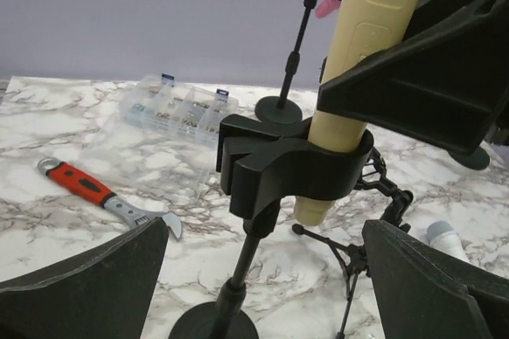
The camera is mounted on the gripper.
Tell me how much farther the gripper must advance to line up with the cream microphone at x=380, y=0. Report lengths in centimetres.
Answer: approx. 8.1 cm
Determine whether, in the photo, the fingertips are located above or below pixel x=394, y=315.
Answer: above
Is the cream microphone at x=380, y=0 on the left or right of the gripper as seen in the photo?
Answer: right
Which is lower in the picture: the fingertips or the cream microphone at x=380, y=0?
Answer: the fingertips
